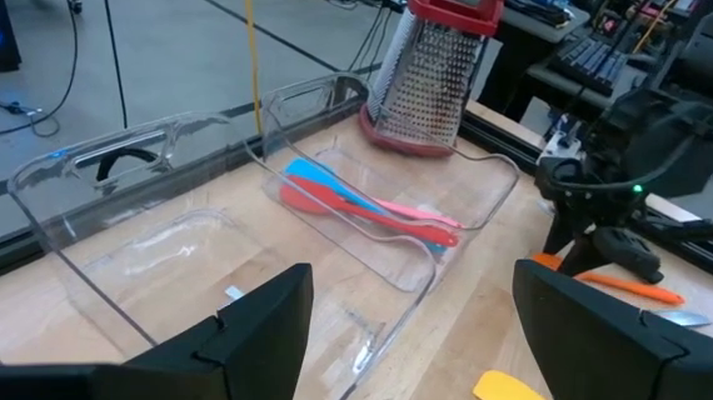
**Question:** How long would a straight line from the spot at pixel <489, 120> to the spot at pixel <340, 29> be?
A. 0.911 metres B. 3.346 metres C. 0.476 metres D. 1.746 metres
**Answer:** B.

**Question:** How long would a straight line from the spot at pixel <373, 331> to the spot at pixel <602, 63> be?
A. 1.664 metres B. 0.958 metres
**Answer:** B.

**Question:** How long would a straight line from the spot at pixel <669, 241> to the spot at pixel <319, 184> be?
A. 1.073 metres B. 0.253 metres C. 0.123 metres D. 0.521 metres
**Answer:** D.

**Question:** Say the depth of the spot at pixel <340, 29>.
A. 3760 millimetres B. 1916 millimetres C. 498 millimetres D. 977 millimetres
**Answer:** A.

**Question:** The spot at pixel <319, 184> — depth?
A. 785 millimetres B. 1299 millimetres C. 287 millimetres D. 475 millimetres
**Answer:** D.

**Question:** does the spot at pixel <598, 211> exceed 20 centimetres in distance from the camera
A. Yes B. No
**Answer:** A.

